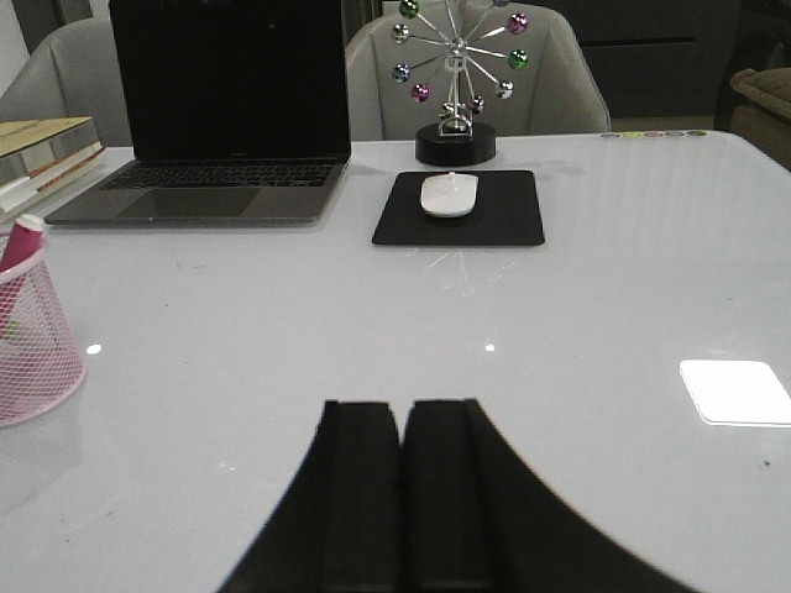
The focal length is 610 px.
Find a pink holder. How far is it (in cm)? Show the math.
Pixel: (42, 367)
Edges: (43, 240), (43, 412)
Apparent size = 412 - 240 = 172 px
Physical size ~ 11.0 cm
Depth = focal length * physical size / apparent size = 610 * 11.0 / 172 = 39.0 cm
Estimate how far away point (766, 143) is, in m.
1.387
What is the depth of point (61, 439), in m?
0.371
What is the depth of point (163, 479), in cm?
33.7
